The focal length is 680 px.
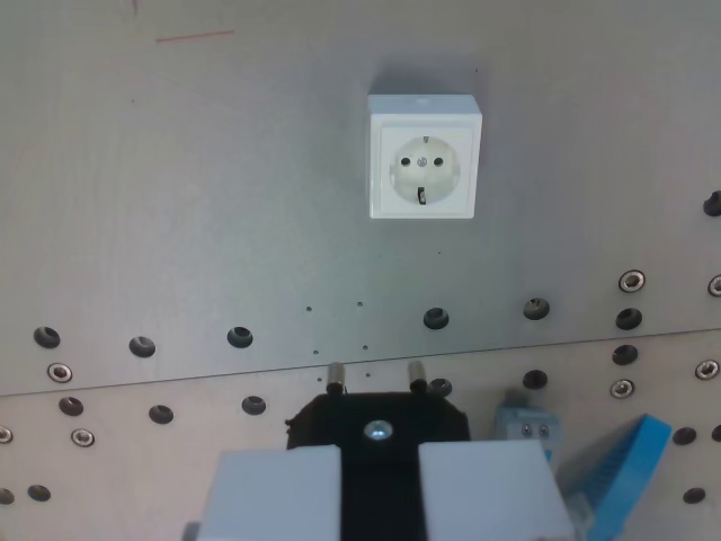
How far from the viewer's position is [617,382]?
0.507 m

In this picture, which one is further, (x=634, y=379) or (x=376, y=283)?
(x=634, y=379)

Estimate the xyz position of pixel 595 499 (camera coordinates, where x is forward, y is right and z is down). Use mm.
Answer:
(529, 176, 170)

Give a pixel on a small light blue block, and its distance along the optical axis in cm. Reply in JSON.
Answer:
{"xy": [527, 426], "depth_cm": 49.1}

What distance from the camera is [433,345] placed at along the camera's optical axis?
492mm

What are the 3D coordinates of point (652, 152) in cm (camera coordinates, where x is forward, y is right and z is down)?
(42.8, 17.8, -7.8)

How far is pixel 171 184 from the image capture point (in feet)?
1.434

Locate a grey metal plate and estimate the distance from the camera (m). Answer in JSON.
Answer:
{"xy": [203, 203], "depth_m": 0.443}

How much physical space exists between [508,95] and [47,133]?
28.2cm

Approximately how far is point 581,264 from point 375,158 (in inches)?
6.78

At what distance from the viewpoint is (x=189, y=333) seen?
488mm

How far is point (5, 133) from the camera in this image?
1.389 ft

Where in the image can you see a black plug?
(377, 423)

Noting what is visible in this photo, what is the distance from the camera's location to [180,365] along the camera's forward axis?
500 mm

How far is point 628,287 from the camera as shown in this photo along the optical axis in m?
0.470

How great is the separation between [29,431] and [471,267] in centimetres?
35.8

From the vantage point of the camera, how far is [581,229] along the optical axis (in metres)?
0.450

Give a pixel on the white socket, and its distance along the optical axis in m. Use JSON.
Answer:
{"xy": [425, 158], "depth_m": 0.394}

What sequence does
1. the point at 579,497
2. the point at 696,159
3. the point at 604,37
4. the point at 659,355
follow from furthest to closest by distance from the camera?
the point at 579,497
the point at 659,355
the point at 696,159
the point at 604,37

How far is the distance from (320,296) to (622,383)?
0.764 feet

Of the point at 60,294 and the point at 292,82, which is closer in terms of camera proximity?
the point at 292,82
